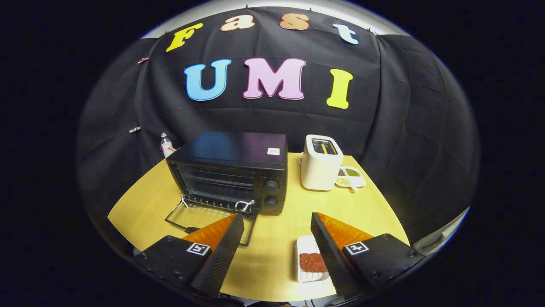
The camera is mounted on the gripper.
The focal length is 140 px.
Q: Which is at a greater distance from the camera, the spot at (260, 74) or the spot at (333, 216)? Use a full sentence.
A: Given the spot at (260, 74) and the spot at (333, 216), the farther one from the lens is the spot at (260, 74).
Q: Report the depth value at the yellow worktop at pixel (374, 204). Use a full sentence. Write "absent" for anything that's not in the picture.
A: The yellow worktop at pixel (374, 204) has a depth from the camera of 38.2 centimetres.
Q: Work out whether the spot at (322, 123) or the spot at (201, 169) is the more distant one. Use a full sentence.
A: Between the spot at (201, 169) and the spot at (322, 123), the one that lies farther from the camera is the spot at (322, 123).
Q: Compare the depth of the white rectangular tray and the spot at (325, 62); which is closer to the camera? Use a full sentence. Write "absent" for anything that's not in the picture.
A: Between the white rectangular tray and the spot at (325, 62), the one that comes first in depth is the white rectangular tray.
